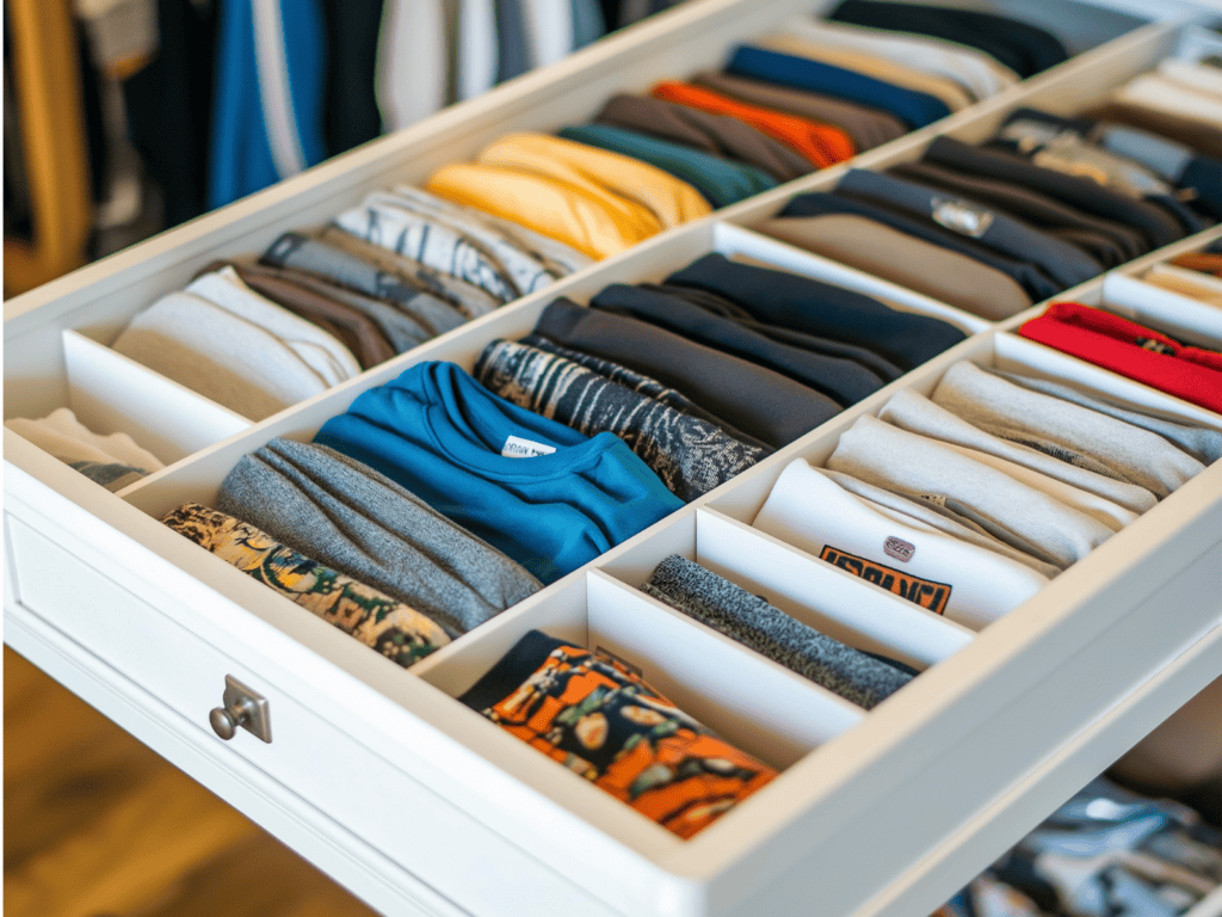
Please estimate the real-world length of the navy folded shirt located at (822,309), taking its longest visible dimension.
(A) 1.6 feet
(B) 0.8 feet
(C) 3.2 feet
(B)
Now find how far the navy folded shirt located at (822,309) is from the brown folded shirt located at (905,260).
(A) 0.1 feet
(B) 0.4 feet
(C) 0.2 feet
(B)
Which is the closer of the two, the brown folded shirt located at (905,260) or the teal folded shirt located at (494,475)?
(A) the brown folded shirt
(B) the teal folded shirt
(B)
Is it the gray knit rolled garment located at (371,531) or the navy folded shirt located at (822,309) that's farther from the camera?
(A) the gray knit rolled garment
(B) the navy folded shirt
(B)
